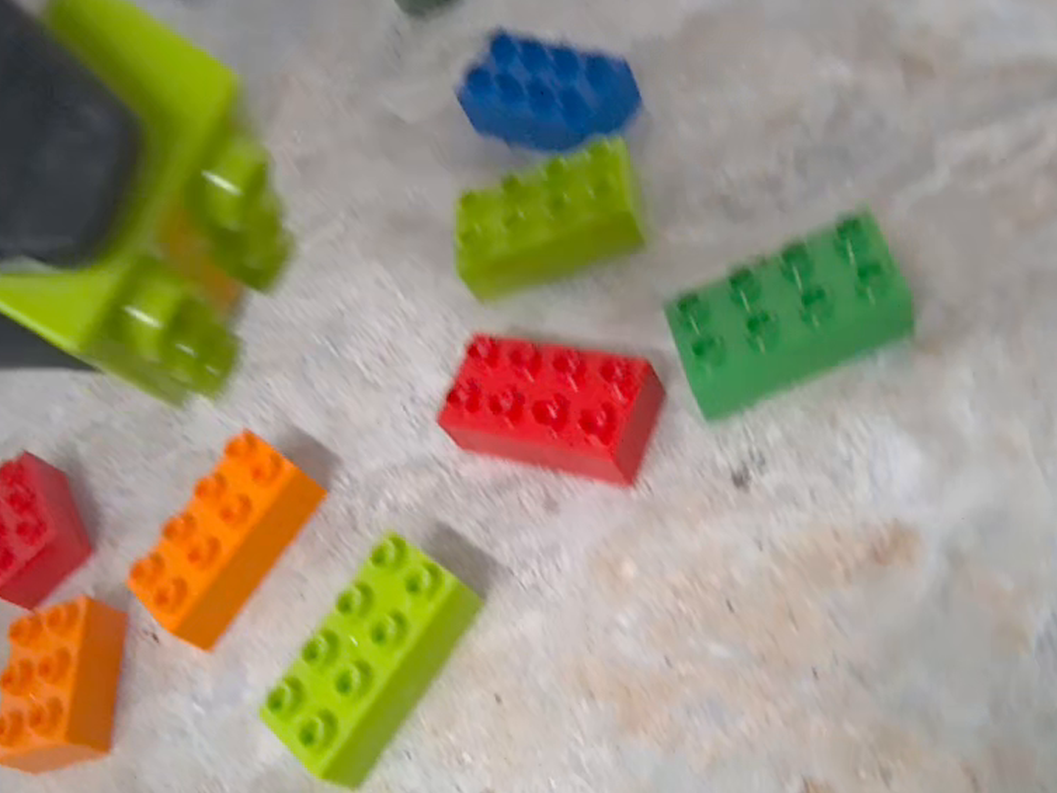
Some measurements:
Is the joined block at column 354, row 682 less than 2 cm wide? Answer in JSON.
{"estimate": false}

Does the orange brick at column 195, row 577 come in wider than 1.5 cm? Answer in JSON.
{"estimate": true}

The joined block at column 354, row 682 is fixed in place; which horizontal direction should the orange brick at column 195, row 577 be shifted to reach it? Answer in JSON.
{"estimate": "right"}

